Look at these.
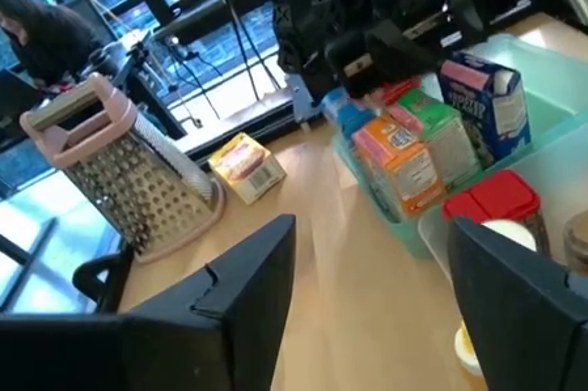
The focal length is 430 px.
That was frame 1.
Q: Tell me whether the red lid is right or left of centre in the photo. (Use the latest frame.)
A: right
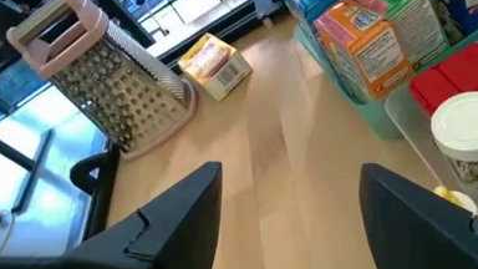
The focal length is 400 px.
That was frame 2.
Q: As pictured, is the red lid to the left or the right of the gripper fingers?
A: right
